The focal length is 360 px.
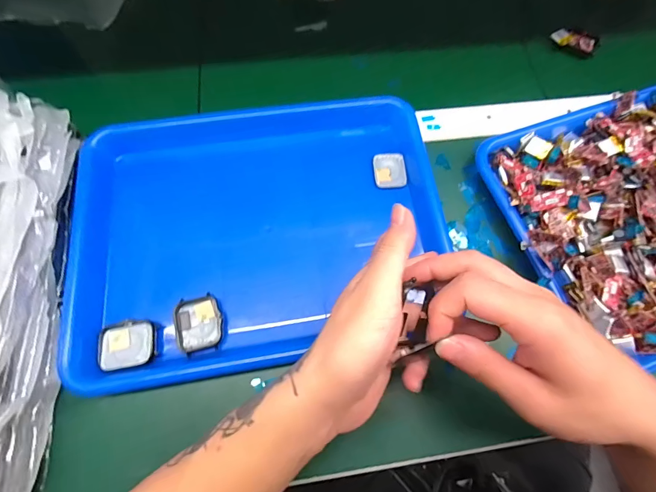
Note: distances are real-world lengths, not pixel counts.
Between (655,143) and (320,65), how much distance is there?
1.387 ft

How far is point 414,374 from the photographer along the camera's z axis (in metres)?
0.222

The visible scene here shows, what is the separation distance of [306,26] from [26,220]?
0.915 meters

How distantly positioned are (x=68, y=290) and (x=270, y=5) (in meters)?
0.941

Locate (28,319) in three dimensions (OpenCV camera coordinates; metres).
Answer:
(-0.229, 0.056, 0.293)

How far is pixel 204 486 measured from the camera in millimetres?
202

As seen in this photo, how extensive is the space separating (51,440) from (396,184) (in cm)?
36.7

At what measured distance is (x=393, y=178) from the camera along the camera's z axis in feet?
1.203

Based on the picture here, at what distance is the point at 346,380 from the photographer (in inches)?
7.29

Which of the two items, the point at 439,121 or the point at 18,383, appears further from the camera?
the point at 439,121

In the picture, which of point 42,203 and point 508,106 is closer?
point 42,203

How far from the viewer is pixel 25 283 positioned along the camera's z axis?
0.964 feet

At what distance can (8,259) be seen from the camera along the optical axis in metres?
0.285

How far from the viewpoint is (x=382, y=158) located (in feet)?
1.211

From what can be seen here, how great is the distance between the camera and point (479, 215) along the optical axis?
0.357m

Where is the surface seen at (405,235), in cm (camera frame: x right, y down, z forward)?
(4.5, -0.6, 19.9)

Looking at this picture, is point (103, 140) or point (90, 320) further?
point (103, 140)

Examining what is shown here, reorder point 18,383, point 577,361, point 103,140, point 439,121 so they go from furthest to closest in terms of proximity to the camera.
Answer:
point 439,121
point 103,140
point 18,383
point 577,361

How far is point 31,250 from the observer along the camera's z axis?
29.9 centimetres

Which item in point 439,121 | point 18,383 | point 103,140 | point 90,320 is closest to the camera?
point 18,383

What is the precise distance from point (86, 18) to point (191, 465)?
75.4 centimetres

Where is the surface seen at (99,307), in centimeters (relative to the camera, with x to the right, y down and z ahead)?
(-19.7, 5.3, 32.6)

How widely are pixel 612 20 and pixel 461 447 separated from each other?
1324 millimetres
